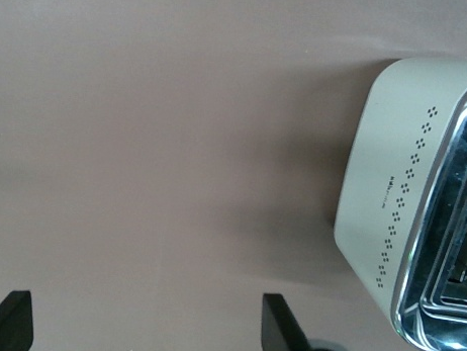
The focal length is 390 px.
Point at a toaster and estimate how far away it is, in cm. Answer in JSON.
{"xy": [414, 231], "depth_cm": 31.2}
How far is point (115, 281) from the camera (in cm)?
53.6
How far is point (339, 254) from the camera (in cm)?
50.6
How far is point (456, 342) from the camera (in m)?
0.33
